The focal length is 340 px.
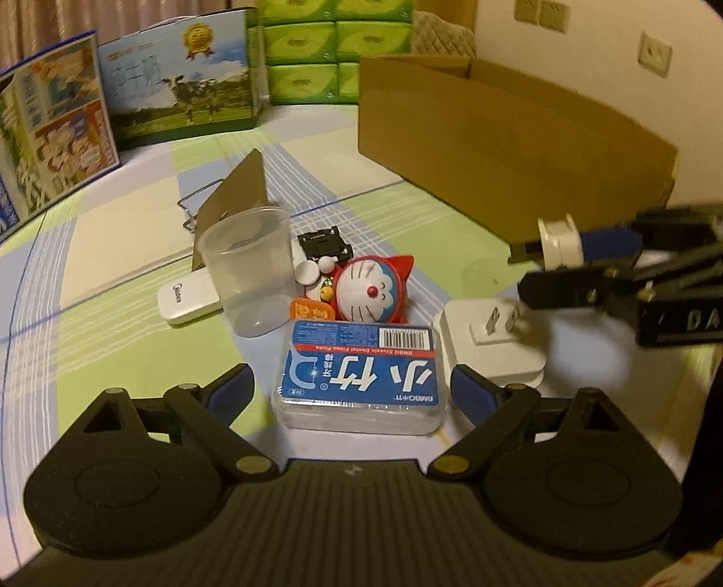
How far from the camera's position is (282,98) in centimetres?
54.4

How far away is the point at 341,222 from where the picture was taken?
298mm

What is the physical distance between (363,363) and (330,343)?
0.77 inches

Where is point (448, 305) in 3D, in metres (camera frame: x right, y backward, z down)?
(0.056, -0.192, 0.011)

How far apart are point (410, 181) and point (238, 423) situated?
0.297 metres

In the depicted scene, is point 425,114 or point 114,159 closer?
point 425,114

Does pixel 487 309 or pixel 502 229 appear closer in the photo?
pixel 487 309

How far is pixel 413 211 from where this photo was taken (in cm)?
31.3

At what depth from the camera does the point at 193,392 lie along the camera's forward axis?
93 mm

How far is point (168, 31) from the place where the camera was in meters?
0.322

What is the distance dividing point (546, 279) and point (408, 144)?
0.810 feet

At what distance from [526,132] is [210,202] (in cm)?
26.9

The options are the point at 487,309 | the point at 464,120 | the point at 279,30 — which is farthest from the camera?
the point at 279,30

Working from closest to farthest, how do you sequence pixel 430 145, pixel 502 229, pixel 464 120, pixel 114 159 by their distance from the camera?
pixel 464 120, pixel 502 229, pixel 430 145, pixel 114 159

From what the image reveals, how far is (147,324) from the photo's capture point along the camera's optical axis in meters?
0.210

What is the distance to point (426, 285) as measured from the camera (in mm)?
244

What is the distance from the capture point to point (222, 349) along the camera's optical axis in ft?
0.653

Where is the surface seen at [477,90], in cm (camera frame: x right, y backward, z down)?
(10.0, -22.5, -15.8)

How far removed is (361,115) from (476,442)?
0.380 meters

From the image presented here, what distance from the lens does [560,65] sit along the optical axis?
0.618m

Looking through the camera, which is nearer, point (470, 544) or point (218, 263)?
point (470, 544)

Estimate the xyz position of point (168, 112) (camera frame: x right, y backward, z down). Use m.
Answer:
(-0.286, -0.415, -0.269)

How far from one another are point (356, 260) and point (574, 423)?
15.1 cm
